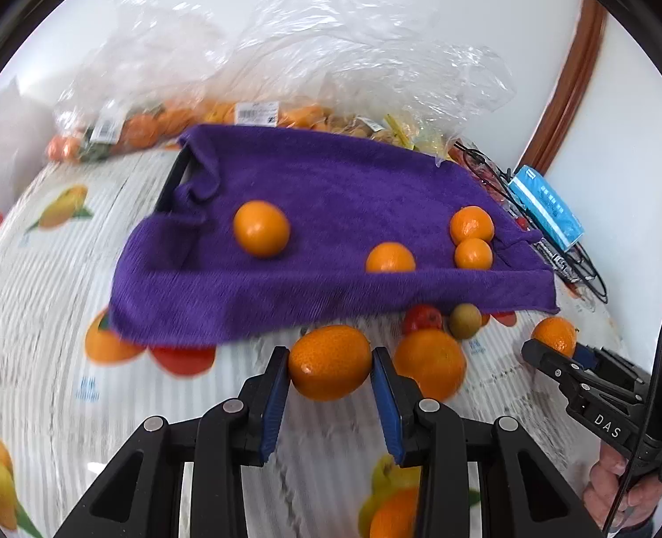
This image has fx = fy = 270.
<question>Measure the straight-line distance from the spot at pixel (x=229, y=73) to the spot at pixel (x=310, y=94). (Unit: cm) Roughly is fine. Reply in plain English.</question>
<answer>Best guess: 11 centimetres.</answer>
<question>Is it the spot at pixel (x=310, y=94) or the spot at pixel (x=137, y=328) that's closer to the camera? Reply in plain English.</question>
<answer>The spot at pixel (x=137, y=328) is nearer.</answer>
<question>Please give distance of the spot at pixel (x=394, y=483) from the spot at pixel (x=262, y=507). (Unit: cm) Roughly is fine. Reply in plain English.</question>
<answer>~6 centimetres</answer>
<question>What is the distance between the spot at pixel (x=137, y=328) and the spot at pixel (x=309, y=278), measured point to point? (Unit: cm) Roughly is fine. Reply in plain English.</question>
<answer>I get 9 centimetres.</answer>
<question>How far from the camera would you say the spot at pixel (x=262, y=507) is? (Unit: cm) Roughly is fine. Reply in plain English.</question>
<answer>8 centimetres.</answer>
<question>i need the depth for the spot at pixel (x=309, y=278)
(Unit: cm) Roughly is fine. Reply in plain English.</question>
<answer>12 centimetres from the camera.</answer>
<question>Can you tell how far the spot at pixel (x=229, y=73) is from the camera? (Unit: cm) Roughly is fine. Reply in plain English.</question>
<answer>That's 21 centimetres.</answer>
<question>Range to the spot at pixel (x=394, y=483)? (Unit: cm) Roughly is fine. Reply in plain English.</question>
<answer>Estimated at 10 centimetres.</answer>
